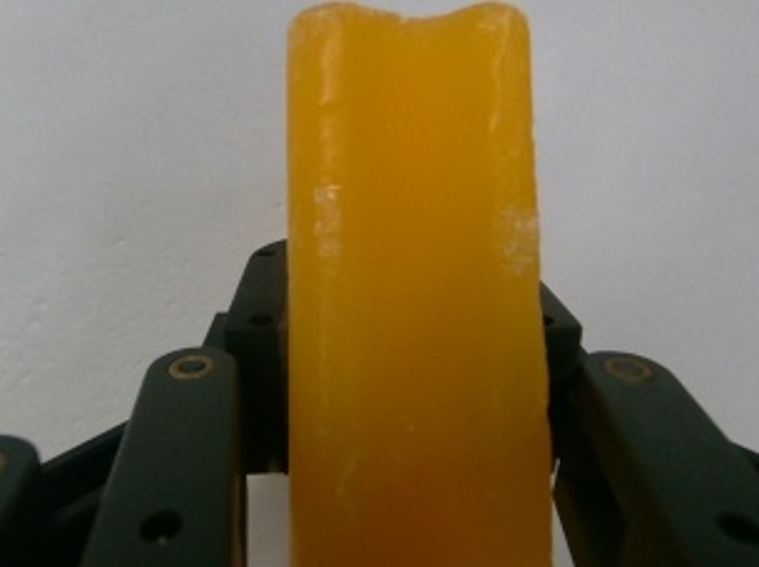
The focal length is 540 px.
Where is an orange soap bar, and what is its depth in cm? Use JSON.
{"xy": [419, 376], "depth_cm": 7.2}
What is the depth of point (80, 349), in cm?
12.7
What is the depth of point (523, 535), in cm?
7.2
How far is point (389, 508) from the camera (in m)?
0.071
